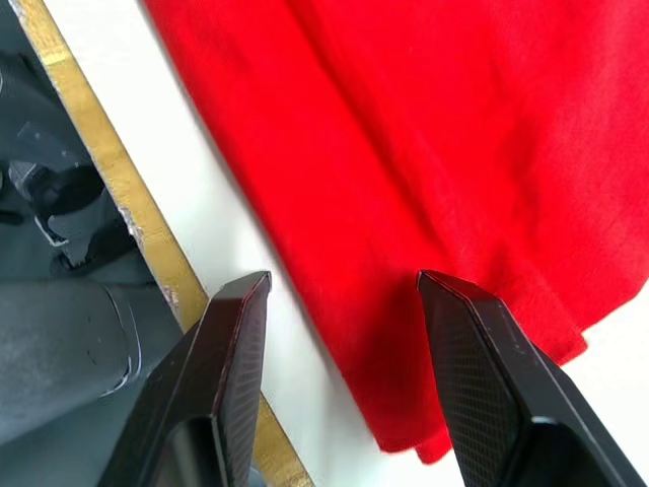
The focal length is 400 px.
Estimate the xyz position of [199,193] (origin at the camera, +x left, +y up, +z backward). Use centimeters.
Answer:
(3.4, 1.3, -10.7)

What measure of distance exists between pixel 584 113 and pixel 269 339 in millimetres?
101

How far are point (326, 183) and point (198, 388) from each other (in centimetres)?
6.3

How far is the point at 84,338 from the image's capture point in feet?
0.767

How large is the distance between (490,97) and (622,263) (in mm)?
54

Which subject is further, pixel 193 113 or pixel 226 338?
pixel 193 113

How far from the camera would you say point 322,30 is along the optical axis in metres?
0.108

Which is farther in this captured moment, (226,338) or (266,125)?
(266,125)

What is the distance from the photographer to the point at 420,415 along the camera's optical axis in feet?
0.319

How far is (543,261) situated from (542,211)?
13 mm

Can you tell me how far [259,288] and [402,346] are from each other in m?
0.038

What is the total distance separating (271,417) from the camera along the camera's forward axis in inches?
3.95

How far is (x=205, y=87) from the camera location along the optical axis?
0.356 feet

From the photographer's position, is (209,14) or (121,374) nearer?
(209,14)

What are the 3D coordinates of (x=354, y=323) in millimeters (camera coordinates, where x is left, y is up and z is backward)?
(-7, -20, -98)

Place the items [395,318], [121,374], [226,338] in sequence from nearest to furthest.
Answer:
[226,338], [395,318], [121,374]

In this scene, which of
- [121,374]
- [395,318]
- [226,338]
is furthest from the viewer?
[121,374]

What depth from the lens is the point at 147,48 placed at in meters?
0.113

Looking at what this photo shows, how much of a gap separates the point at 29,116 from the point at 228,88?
393mm

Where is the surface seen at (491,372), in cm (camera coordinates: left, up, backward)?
(-2.6, -2.1, -6.2)

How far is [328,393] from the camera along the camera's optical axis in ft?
0.333

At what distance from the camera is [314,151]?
0.351ft

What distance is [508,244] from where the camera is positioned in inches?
4.02
